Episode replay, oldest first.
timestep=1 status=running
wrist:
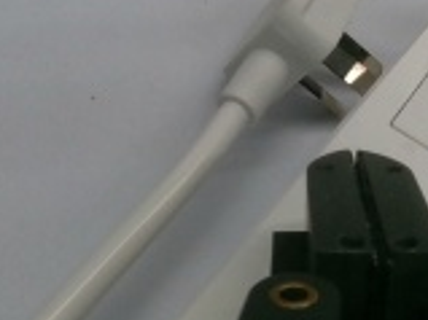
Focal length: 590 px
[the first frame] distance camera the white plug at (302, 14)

about 13.7 cm

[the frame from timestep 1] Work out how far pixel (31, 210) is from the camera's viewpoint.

about 14.3 cm

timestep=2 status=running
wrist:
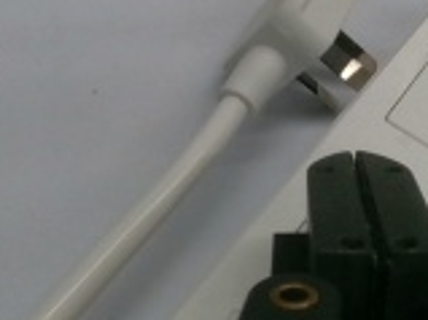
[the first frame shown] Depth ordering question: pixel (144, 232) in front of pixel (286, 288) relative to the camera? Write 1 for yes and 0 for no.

0

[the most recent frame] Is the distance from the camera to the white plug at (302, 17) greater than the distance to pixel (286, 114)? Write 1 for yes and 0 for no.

0

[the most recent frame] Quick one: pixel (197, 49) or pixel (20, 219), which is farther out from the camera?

pixel (197, 49)

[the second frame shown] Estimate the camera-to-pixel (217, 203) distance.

about 15.1 cm

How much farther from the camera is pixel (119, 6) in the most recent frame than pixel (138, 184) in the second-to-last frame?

3.7 cm

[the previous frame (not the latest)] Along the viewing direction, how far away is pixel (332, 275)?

about 7.3 cm

